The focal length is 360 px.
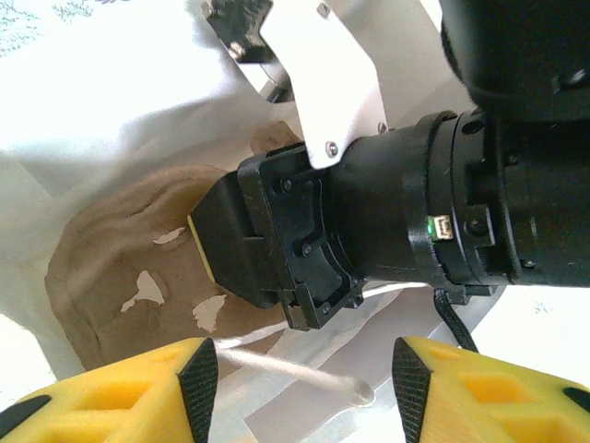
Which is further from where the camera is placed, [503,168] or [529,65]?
[503,168]

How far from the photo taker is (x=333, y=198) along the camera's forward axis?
12.7 cm

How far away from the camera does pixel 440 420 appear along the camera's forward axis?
0.066 metres

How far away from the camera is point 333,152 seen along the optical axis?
12.6cm

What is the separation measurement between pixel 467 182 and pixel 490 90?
29mm

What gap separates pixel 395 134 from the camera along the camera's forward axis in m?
0.120

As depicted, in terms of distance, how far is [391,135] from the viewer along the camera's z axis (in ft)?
0.397

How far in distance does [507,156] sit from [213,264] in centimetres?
12.3

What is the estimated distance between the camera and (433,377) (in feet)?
0.226

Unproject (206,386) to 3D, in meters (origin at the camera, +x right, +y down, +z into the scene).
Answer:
(-0.022, 0.039, 0.086)

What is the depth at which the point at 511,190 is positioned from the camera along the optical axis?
0.089 metres

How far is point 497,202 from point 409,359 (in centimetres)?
4.6

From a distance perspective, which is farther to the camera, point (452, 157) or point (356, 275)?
point (356, 275)

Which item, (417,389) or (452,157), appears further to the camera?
(452,157)

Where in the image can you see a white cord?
(286, 364)

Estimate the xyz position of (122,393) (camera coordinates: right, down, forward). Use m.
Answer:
(-0.035, 0.035, 0.072)

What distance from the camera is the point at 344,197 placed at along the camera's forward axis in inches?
4.87

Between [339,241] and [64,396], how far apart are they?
0.296ft
